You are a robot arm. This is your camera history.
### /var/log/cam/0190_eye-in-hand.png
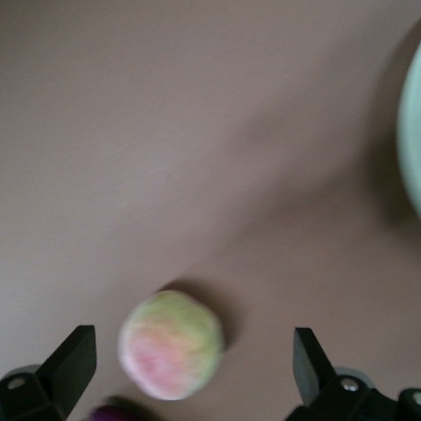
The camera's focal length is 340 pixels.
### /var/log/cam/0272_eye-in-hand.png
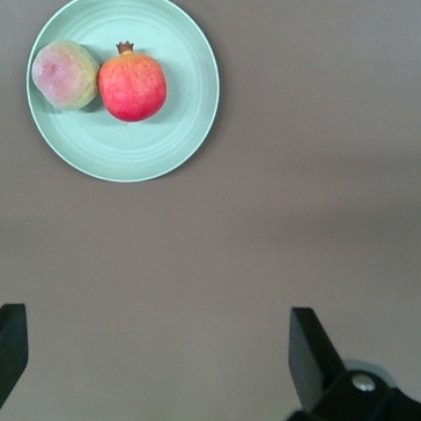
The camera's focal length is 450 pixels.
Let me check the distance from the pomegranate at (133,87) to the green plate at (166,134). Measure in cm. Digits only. 9.5
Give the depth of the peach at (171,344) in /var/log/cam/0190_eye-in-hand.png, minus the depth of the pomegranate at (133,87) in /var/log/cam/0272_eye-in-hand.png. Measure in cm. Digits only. -23.7
